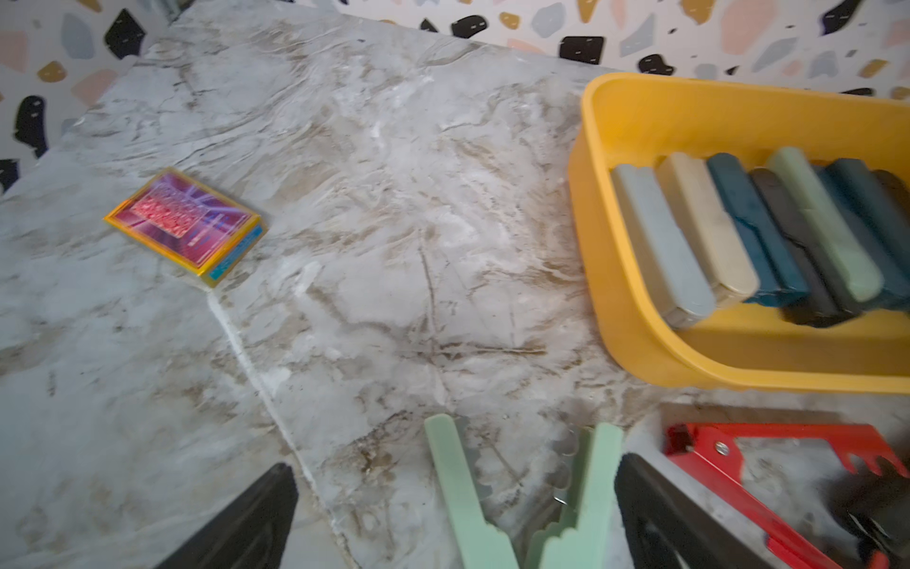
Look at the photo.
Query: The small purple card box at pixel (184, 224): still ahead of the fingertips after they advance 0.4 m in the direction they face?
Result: No.
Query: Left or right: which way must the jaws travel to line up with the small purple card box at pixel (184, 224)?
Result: Left.
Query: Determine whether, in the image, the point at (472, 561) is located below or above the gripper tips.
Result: Below.
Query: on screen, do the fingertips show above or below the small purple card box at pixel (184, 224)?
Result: Below.
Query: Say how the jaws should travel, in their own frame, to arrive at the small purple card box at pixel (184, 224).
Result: 0.194 m left; 0.027 m up; 0.167 m forward.
